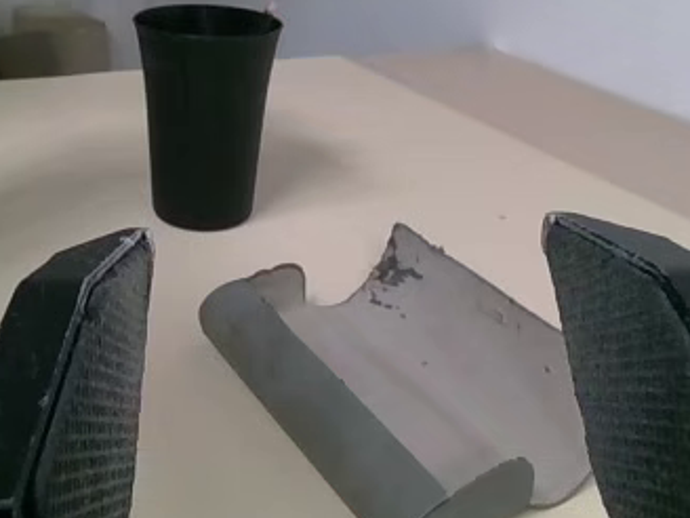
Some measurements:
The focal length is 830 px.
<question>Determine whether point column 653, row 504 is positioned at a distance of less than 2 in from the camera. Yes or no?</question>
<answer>No</answer>
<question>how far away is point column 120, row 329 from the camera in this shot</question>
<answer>84 mm</answer>
